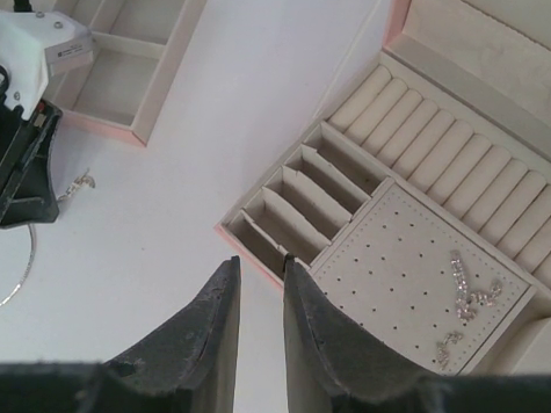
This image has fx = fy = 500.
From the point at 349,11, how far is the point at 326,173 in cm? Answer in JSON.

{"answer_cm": 19.7}

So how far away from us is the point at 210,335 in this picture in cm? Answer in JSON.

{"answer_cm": 9.0}

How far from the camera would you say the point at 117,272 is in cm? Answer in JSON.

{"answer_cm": 42.0}

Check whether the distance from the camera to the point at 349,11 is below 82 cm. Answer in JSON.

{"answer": true}

